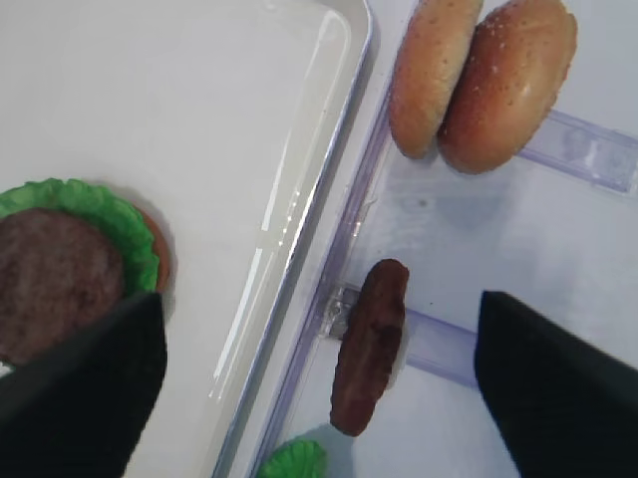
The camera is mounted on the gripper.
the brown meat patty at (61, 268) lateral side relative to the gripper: left
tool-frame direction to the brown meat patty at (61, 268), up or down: down
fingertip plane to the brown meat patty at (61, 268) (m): 0.13
